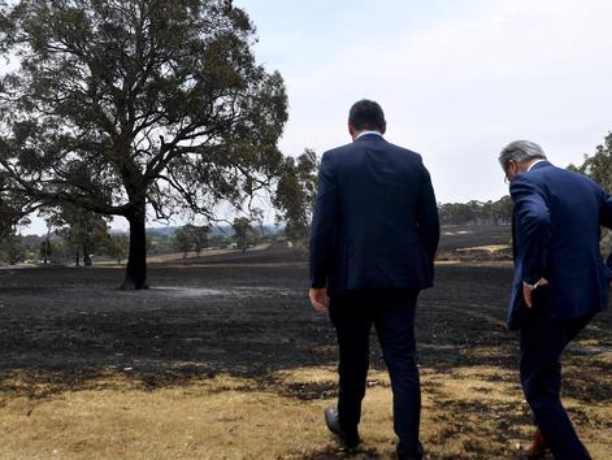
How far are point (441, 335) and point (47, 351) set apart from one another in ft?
18.9

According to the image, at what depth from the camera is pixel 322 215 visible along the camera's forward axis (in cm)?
360

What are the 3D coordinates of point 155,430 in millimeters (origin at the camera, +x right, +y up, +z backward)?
(-1053, -1400, -4258)

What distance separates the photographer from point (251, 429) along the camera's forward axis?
14.1 feet

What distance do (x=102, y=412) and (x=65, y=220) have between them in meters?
27.6

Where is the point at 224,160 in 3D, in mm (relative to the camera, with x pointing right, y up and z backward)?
(-2610, 2215, -19335)

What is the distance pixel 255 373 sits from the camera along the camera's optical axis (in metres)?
6.52

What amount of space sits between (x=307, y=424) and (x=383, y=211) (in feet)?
5.82

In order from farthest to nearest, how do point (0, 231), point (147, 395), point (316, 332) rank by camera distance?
point (0, 231), point (316, 332), point (147, 395)

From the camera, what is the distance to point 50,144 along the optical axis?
19.6 metres

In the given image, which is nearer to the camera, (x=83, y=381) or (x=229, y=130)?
(x=83, y=381)

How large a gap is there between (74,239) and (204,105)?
1734 inches

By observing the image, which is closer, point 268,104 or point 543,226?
point 543,226

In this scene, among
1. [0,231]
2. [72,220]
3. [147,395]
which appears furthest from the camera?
[72,220]

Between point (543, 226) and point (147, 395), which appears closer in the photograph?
point (543, 226)

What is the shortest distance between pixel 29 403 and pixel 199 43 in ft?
57.9

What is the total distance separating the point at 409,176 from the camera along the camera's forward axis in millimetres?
3677

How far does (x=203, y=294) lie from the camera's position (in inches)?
727

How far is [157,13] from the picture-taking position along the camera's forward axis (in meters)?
20.4

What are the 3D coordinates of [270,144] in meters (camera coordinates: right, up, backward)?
(-1.25, 3.02, -21.56)

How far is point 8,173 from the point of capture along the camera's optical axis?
1954cm

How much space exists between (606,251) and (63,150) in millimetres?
39582

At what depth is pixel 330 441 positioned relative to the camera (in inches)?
159
